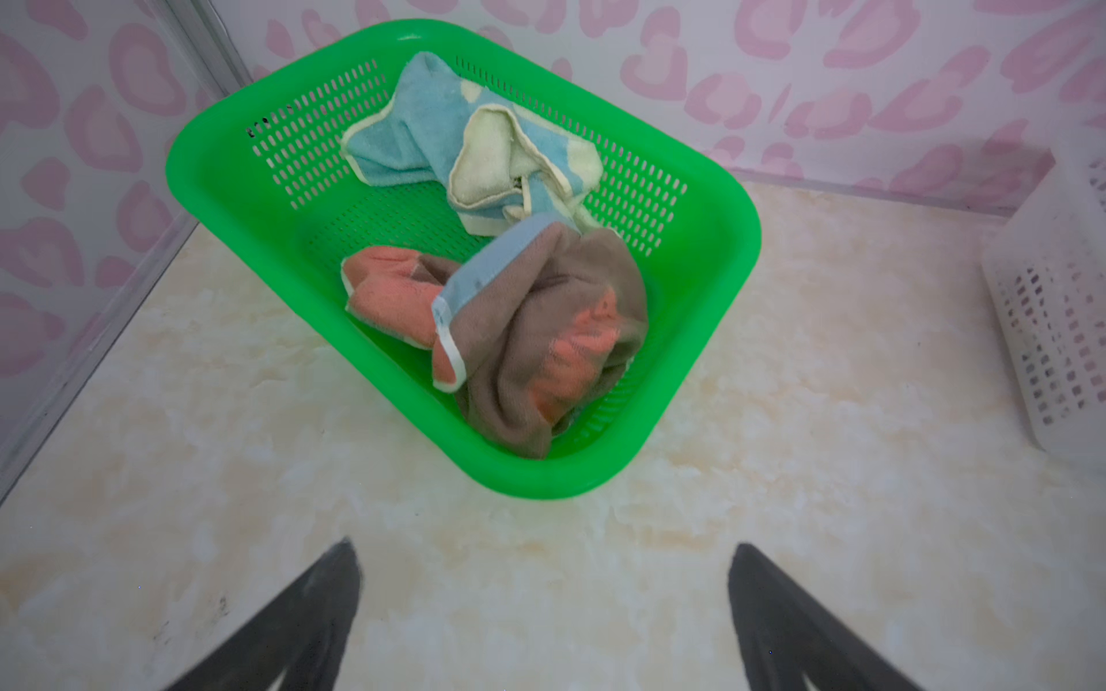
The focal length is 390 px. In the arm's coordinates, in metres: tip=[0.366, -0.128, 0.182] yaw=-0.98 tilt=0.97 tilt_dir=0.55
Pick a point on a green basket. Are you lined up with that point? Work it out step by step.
Green basket: at (259, 174)
Where the gripper would land if it went straight down: (521, 572)
Gap right in the image ≈ -0.218 m
Gap up in the image ≈ 0.269 m
Image right, in the arm's axes = (cos(yaw), sin(yaw)) = (cos(-0.98), sin(-0.98)) = (0.557, -0.830)
Image up, in the arm's axes = (-sin(yaw), cos(yaw)) = (0.830, 0.557)
Move = gap right × image right + gap up × image up = -0.218 × (0.557, -0.830) + 0.269 × (0.830, 0.557) = (0.102, 0.331) m
Goal = tip + move = (0.366, -0.128) + (0.102, 0.331) = (0.468, 0.203) m
Length of the move = √(0.102² + 0.331²) = 0.346 m
Lined up (within 0.02 m)? 0.346 ≥ 0.02, so no
